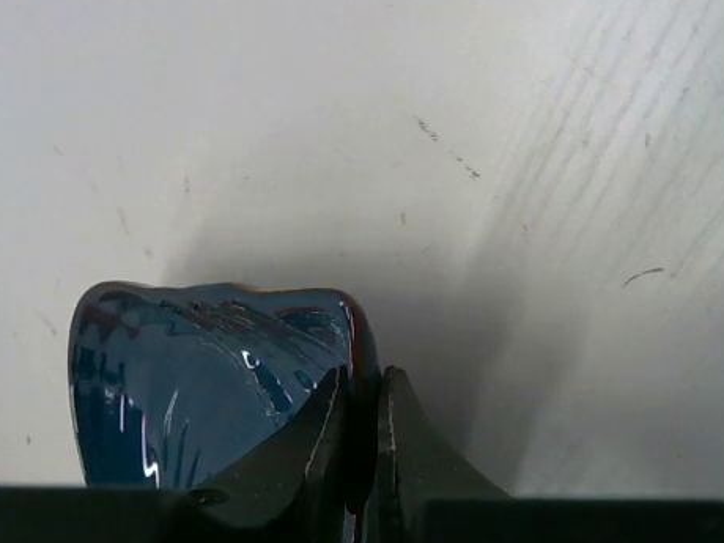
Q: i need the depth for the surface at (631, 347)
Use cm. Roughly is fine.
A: 12
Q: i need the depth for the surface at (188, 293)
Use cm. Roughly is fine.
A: 19
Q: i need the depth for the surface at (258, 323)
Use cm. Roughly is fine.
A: 17
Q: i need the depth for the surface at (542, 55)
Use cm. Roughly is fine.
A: 13
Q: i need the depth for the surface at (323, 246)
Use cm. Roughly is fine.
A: 19
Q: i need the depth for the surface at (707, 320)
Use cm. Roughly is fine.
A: 11
